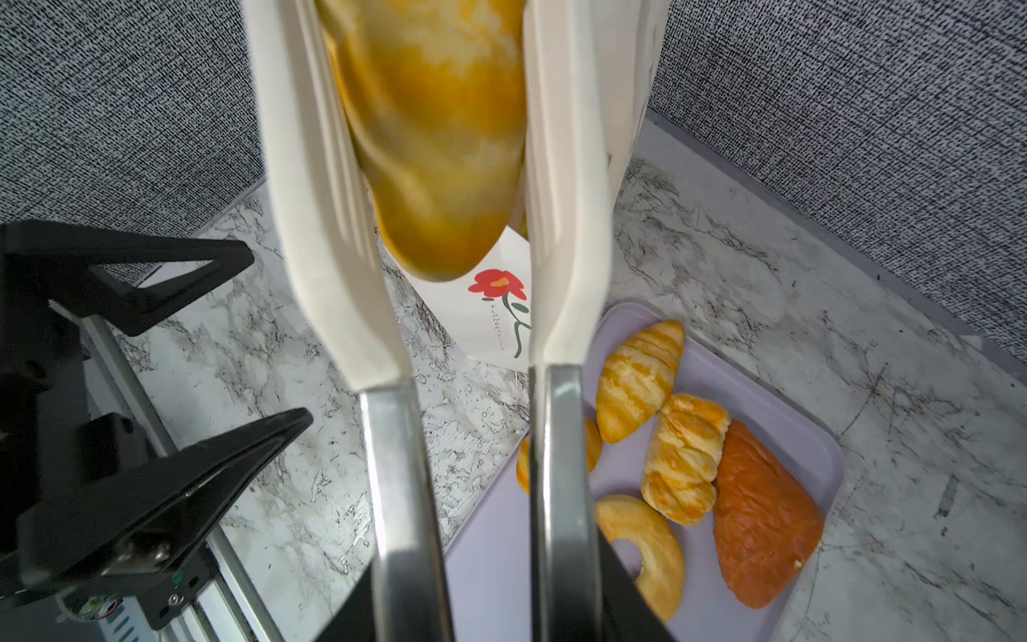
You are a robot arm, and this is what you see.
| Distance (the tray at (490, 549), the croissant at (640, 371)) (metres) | 0.224 |
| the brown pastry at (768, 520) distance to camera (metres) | 0.311 |
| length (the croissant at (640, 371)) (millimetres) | 122 |
